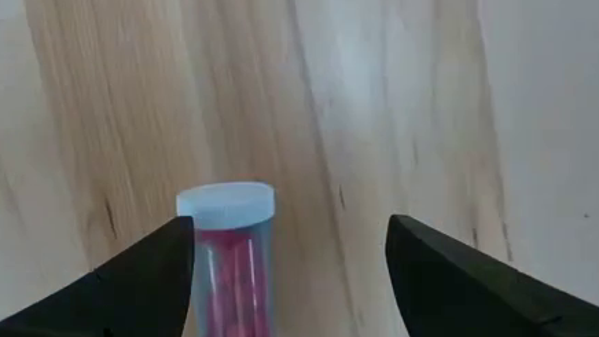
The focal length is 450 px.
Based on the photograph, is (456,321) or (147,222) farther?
(147,222)

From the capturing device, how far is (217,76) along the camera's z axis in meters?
0.129

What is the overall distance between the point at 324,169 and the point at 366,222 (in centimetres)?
2.1

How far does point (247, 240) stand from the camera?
0.117 meters

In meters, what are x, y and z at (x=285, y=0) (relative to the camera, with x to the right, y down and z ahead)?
(-0.004, -0.049, 0.129)

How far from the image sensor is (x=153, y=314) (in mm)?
73

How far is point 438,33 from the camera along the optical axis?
0.448ft

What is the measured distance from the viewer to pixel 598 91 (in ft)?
0.477

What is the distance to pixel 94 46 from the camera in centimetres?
12.3

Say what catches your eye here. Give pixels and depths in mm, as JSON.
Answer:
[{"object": "white cap", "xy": [227, 204], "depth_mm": 112}]

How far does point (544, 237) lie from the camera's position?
0.488 feet

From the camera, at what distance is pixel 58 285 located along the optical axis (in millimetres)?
129

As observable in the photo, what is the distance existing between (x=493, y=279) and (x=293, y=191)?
2.80 inches

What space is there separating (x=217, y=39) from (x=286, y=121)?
0.104 feet

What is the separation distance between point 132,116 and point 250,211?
47 mm

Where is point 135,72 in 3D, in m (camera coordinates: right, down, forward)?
(-0.048, -0.028, 0.125)

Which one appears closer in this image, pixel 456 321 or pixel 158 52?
pixel 456 321
